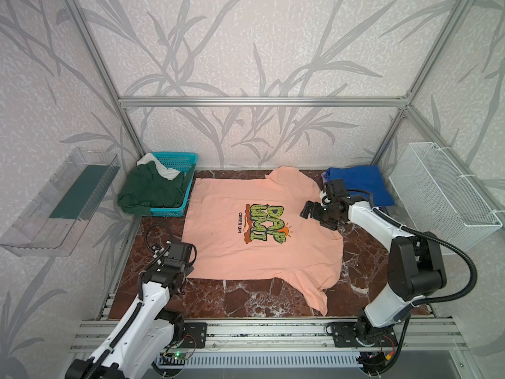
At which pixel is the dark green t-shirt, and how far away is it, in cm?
(142, 189), 105.8 cm
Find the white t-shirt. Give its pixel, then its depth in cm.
(170, 173), 121.0 cm
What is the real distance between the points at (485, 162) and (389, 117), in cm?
45.5
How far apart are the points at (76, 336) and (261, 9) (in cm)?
122.2
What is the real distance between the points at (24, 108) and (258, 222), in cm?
83.2
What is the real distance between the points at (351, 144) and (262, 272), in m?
0.773
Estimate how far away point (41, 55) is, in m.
0.639
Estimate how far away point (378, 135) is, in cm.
113.1
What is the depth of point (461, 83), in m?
0.759
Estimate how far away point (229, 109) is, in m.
1.022
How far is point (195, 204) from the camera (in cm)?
109.4
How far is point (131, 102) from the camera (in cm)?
96.1
